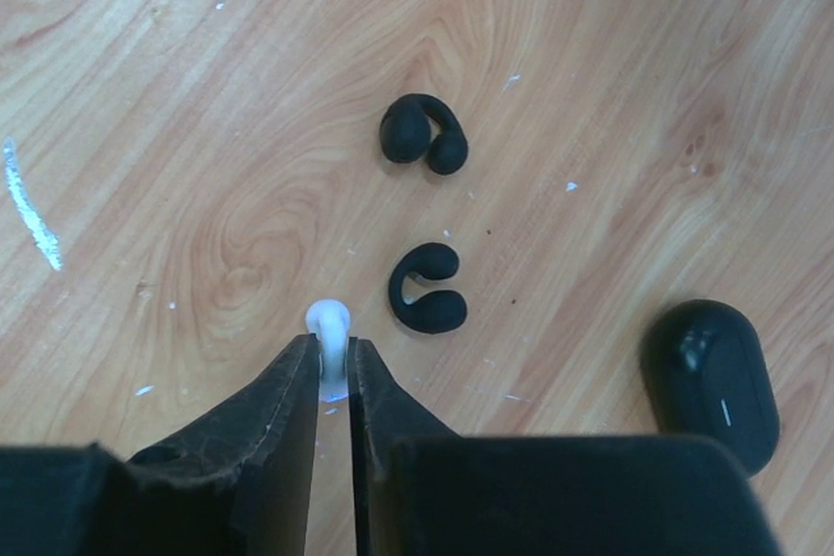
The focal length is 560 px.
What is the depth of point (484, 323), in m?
0.183
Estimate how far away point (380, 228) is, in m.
0.170
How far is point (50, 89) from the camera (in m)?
0.143
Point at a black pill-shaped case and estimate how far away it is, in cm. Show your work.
Position in the image: (706, 377)
Edges: (652, 405), (768, 375)
Apparent size = √((768 − 652)² + (405 − 375)²) = 120 px
Real size ≈ 3.9 cm
Distance from the camera = focal length × real size ÷ apparent size = 560 × 3.9 ÷ 120 = 18.2 cm
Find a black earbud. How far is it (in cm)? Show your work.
Position in the image: (404, 125)
Edges: (381, 120), (467, 143)
Apparent size = √((467 − 381)² + (143 − 120)²) = 89 px
Real size ≈ 2.6 cm
Distance from the camera = focal length × real size ÷ apparent size = 560 × 2.6 ÷ 89 = 16.4 cm
